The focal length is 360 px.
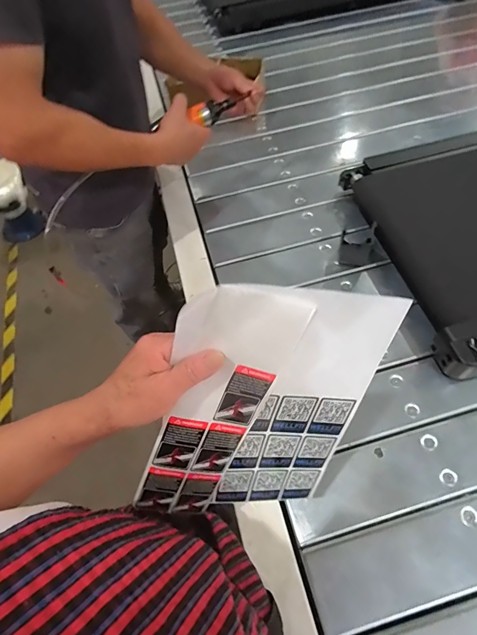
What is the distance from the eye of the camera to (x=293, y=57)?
1.315 meters

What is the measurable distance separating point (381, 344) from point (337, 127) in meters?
0.873

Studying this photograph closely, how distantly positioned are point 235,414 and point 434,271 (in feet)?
2.016

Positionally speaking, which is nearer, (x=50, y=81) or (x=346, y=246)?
(x=50, y=81)

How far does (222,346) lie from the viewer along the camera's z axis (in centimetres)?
27.8

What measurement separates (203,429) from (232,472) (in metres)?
0.078

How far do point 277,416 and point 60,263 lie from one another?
5.621 feet

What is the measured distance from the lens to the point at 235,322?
0.265 meters

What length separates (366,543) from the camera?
47.7 centimetres

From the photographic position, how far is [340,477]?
0.518 m

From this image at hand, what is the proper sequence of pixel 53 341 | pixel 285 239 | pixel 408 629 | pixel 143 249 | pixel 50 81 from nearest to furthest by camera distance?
pixel 408 629 → pixel 50 81 → pixel 285 239 → pixel 143 249 → pixel 53 341

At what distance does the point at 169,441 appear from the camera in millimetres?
324

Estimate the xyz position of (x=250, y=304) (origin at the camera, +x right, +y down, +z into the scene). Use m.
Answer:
(0.009, -0.009, 0.257)

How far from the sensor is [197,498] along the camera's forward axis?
1.218 feet

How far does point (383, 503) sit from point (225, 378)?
1.168ft

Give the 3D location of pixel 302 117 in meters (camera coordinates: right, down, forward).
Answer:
(0.195, -0.605, 1.094)

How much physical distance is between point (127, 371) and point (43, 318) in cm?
169.5

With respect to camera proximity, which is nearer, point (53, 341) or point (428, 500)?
point (428, 500)

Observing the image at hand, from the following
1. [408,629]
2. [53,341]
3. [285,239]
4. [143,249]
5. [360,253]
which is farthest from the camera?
[53,341]

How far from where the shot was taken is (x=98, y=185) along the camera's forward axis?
0.736 m

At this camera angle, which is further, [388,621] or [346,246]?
[346,246]

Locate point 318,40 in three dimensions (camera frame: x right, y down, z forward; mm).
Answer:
(307, -1065, 1389)

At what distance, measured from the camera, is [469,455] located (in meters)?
0.521
